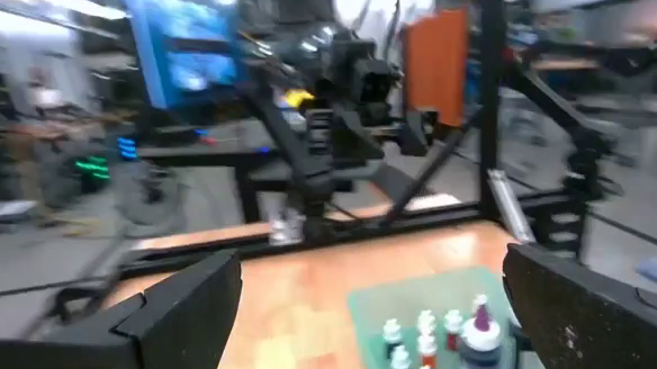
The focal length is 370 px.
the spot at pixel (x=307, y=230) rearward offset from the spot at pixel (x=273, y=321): 0.20 metres
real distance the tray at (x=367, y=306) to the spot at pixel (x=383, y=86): 0.29 metres
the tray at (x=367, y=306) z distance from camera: 0.49 metres
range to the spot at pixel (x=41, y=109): 4.25 metres
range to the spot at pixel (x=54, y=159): 4.15 metres
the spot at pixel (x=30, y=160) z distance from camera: 3.90 metres
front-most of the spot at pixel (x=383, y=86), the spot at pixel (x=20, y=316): the spot at pixel (x=383, y=86)
